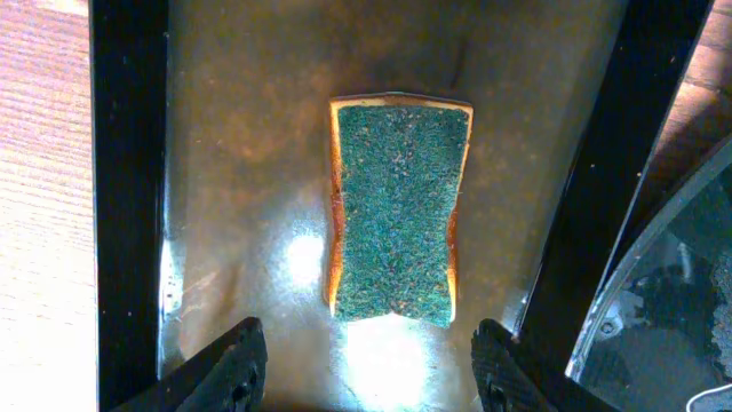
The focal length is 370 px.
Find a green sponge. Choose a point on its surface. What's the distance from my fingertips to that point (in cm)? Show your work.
Where the fingertips would meet: pixel (365, 338), depth ~ 9.5 cm
Green sponge: pixel (400, 212), depth ~ 14.5 cm
Ahead = object depth - fingertip depth = 14.5 - 9.5 = 5.0 cm
Right of the fingertips ~ 1.3 cm
Down from the fingertips ~ -3.2 cm
Straight-line distance = sqrt(ahead**2 + right**2 + down**2) = sqrt(5.0**2 + 1.3**2 + (-3.2)**2) = 6.1 cm
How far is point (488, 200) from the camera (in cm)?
16.9
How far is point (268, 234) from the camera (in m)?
0.175
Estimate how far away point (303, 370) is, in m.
0.195
